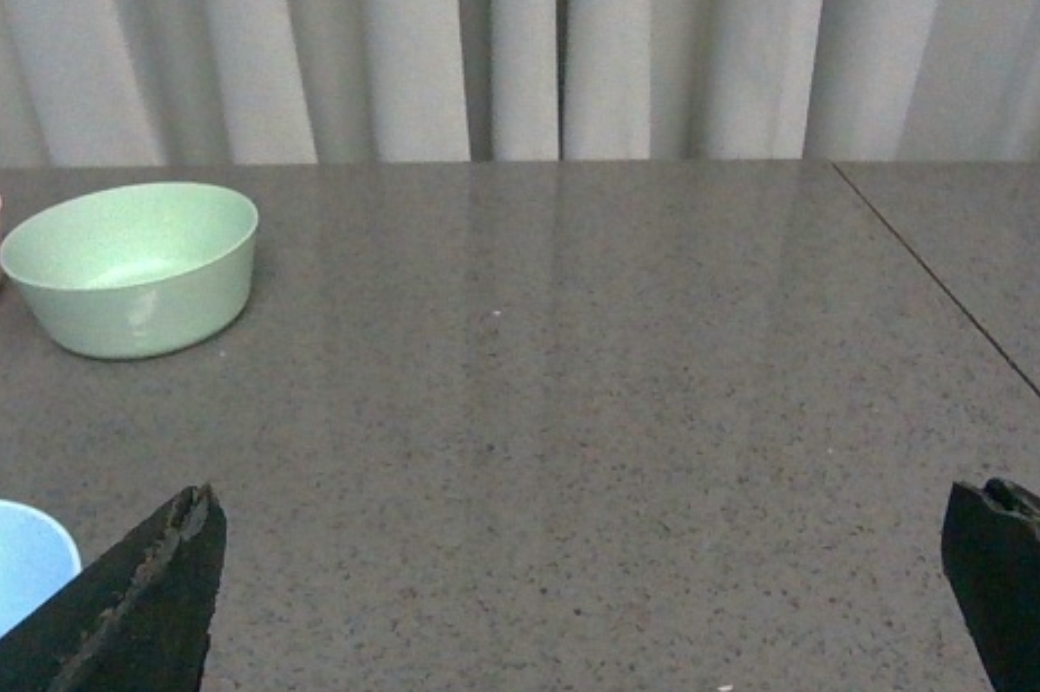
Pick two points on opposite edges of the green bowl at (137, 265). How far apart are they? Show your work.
True size ≈ 10.9 cm
Edges: (13, 278), (252, 264)
Apparent size = √((252 − 13)² + (278 − 264)²) = 239 px
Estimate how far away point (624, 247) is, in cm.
51.2
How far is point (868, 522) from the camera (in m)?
0.32
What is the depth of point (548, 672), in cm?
26.6
